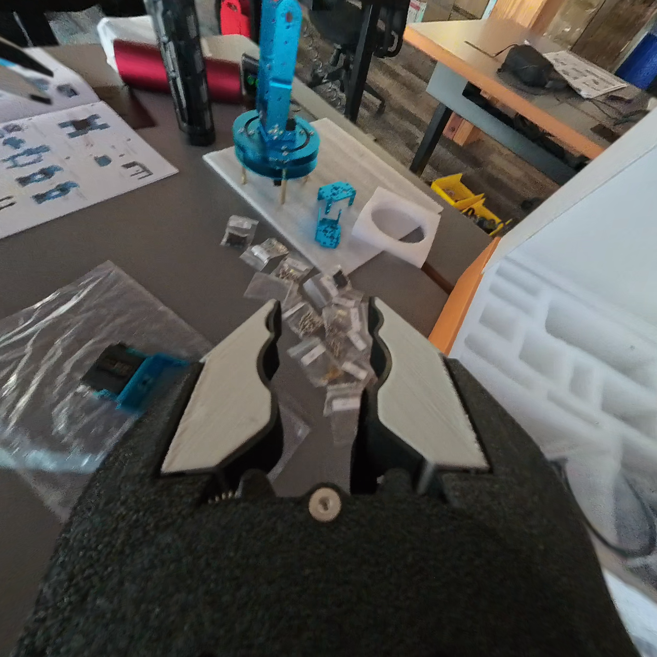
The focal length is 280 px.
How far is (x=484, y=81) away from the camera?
2.814 ft

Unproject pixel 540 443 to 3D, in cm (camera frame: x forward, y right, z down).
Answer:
(28.0, 21.5, 11.7)

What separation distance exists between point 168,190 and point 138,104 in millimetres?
227

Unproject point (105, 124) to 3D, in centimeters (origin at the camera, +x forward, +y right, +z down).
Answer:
(43.8, -35.4, -32.4)

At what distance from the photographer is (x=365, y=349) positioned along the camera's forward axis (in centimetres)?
33.6

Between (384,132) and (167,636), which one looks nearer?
(167,636)

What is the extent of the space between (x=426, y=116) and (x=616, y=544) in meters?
2.941

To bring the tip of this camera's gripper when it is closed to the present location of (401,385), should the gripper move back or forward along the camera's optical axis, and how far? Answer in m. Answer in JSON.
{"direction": "back", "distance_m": 0.070}

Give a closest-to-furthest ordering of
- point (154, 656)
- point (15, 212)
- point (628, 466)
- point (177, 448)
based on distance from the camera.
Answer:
point (154, 656) < point (177, 448) < point (628, 466) < point (15, 212)

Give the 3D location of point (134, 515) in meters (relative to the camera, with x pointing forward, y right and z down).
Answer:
(0.054, -0.038, 0.036)

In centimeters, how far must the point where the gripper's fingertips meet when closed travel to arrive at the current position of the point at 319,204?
34.4

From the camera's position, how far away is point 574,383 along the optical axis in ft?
0.947

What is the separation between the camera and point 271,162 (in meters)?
0.371

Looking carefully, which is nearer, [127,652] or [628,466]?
[127,652]

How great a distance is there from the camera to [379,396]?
0.079m

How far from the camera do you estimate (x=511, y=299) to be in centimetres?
32.9

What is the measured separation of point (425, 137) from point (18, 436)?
1760 millimetres

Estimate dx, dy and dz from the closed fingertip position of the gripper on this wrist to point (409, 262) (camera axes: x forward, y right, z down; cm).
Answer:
(26.7, 12.4, -8.5)

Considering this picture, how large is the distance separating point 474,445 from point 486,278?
32.7 cm

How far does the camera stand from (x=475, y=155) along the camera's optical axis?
2.158 meters

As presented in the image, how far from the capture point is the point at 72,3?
740 mm

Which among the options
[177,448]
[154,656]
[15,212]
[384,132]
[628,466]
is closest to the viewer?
[154,656]

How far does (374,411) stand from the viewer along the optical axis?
0.075m

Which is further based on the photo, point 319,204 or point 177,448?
point 319,204

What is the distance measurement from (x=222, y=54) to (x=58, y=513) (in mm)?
866

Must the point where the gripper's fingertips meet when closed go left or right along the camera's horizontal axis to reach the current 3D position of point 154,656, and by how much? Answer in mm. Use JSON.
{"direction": "left", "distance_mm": 22}

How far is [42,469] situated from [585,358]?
53.7cm
